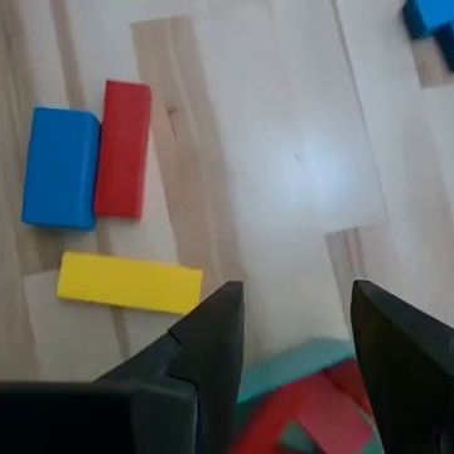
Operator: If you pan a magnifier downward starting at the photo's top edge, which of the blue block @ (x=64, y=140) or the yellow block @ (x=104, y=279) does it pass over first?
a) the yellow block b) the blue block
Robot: b
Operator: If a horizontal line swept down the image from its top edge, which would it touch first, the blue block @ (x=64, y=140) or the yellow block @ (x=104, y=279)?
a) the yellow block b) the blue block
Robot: b
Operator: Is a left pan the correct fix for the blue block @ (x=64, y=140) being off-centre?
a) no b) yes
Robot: b
